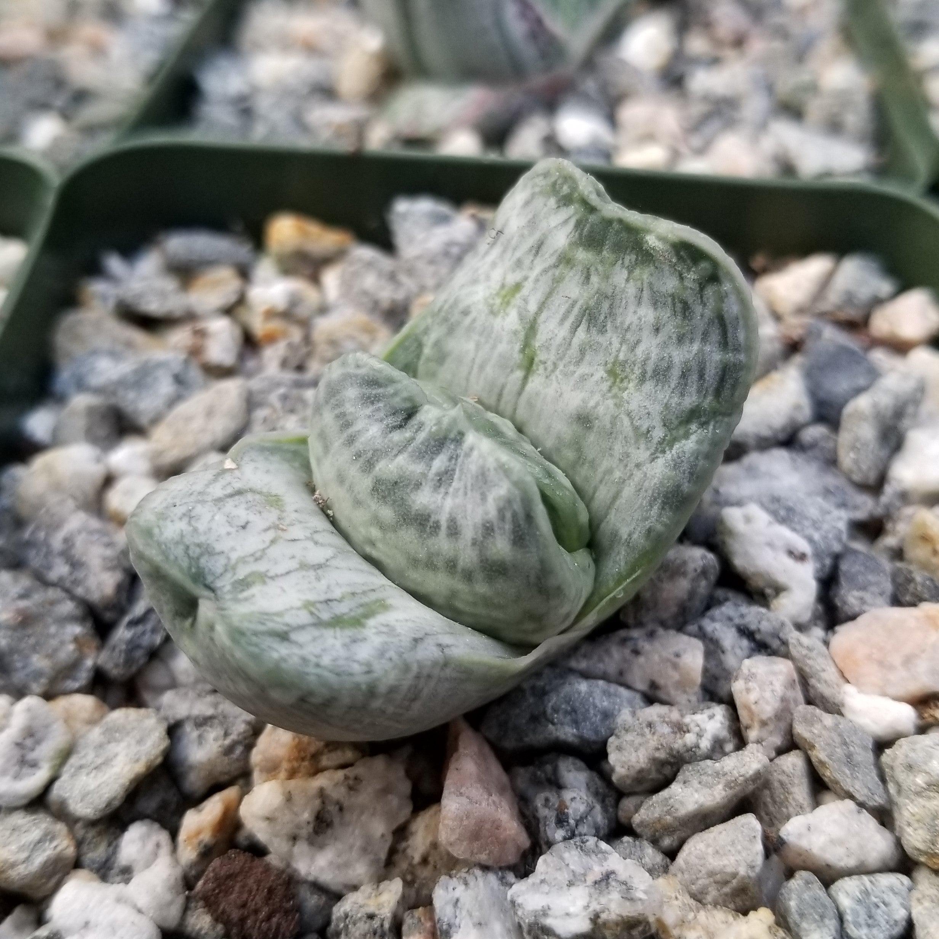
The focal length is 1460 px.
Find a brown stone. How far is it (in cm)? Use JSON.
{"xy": [479, 804], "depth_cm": 9.7}
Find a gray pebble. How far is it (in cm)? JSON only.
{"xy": [785, 498], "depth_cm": 11.7}
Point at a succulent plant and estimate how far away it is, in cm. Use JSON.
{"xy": [465, 474], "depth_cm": 9.1}
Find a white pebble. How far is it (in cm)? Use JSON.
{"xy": [880, 715], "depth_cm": 10.2}
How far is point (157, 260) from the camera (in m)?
0.15
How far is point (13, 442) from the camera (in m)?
0.13
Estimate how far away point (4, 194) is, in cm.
15.0
